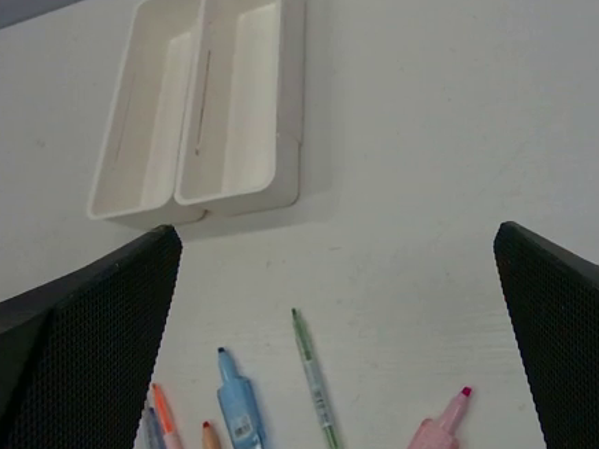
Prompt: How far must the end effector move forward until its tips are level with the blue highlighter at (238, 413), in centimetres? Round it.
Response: The blue highlighter at (238, 413): 3 cm.

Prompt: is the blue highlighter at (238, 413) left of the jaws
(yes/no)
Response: yes

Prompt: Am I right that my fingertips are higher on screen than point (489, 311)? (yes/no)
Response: Yes.

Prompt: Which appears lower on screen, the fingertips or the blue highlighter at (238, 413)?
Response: The blue highlighter at (238, 413) is lower in the photo.

